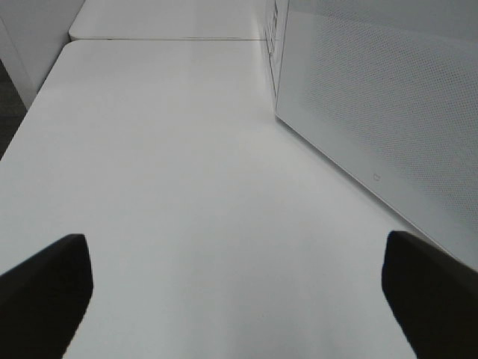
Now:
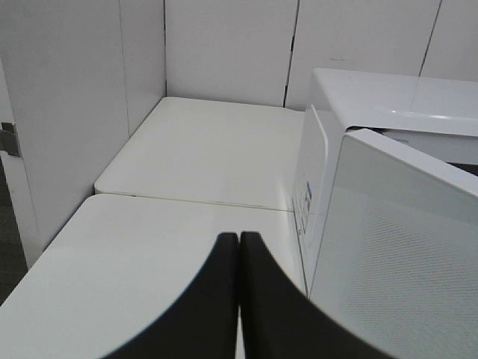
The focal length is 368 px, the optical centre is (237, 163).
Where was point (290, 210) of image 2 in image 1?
[263, 39]
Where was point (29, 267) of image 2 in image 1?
[28, 107]
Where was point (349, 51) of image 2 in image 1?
out of view
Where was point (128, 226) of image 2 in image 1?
[111, 66]
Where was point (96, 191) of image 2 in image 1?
[72, 38]
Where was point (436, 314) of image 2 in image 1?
[371, 84]
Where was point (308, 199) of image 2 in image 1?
[275, 17]
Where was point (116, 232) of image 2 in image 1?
[100, 72]
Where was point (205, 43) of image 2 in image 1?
out of view
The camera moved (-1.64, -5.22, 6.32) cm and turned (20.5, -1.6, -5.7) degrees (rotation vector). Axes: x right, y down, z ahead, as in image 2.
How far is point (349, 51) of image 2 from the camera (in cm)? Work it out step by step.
Same point in image 1: out of view, so can't triangulate
Estimated depth ≈ 99.8 cm
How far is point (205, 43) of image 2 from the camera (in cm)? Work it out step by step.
Same point in image 1: out of view, so can't triangulate
Estimated depth ≈ 103.8 cm
